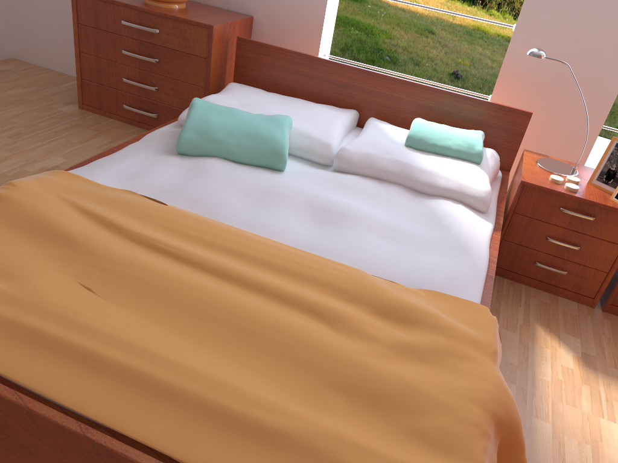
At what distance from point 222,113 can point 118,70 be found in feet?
3.47

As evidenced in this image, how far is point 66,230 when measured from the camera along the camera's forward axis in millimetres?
1401

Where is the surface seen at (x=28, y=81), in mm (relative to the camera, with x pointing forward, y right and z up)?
(3215, -1688, 905)

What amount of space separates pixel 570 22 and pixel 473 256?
1322 millimetres

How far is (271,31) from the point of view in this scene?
2.81 meters

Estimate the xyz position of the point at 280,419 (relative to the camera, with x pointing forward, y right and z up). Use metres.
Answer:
(1.01, -0.05, -0.36)

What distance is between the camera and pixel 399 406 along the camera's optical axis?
1.08 m

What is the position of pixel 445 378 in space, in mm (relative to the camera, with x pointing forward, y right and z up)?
(1163, 297, -321)

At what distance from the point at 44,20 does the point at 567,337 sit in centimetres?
336

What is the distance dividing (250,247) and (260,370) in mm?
426

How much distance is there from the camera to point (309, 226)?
1704mm

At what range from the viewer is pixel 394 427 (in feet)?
3.45

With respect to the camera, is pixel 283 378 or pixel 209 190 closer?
pixel 283 378

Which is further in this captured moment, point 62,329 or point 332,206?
point 332,206

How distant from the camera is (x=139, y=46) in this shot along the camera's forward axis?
267 cm

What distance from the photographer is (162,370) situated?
1068 mm

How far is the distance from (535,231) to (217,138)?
4.11ft

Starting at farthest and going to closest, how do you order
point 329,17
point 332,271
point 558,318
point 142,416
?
point 329,17
point 558,318
point 332,271
point 142,416

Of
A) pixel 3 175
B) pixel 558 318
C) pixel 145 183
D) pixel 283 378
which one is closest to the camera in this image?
pixel 283 378

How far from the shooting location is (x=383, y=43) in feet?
15.1

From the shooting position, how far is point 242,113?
6.85 feet

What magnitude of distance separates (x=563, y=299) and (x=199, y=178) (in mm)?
1491

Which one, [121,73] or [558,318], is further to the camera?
[121,73]
